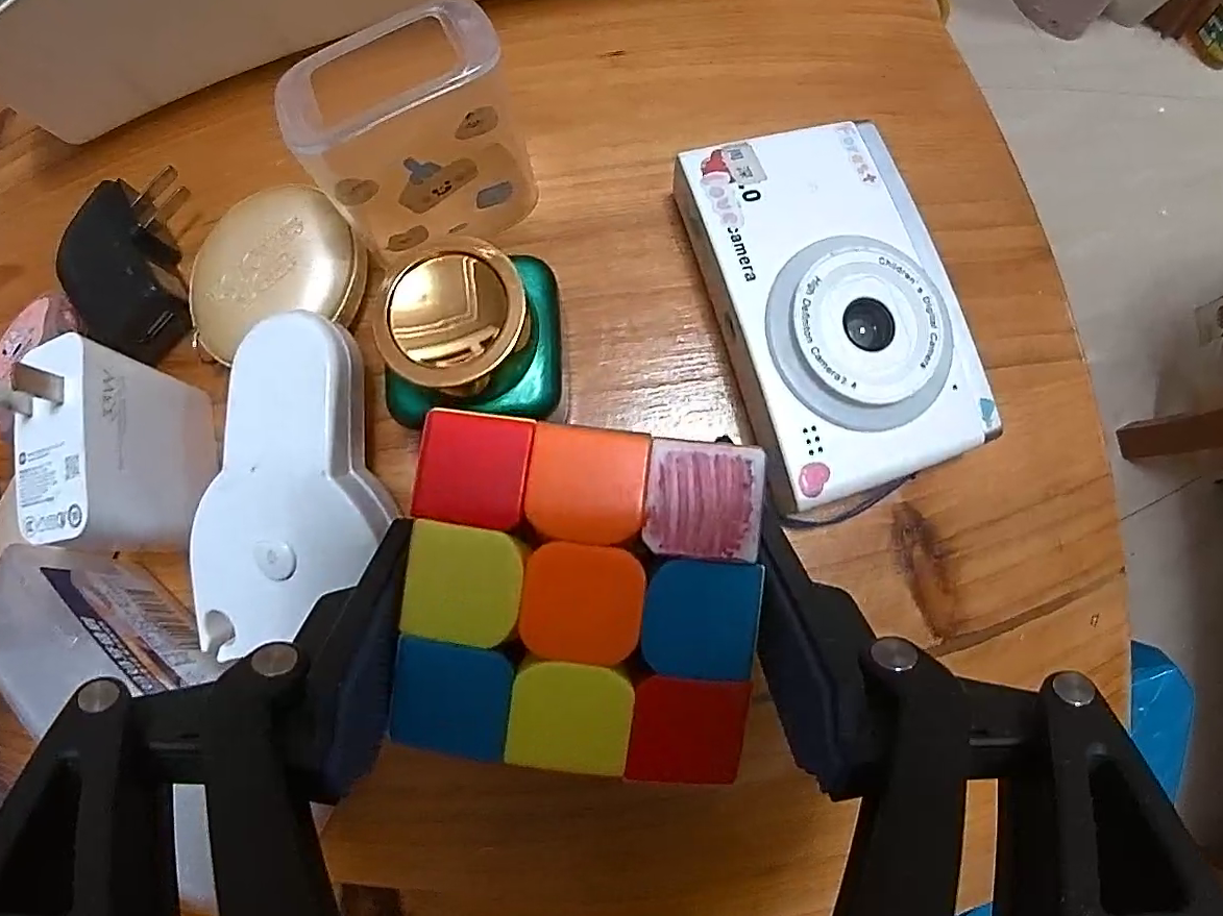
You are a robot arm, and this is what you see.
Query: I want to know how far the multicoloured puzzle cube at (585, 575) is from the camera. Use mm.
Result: Estimated at 90 millimeters.
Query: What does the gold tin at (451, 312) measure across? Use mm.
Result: Approximately 29 millimeters.
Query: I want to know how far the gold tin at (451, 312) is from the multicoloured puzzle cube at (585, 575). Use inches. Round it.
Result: My estimate is 2 inches.
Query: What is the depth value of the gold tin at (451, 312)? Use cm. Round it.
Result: Depth: 12 centimeters.
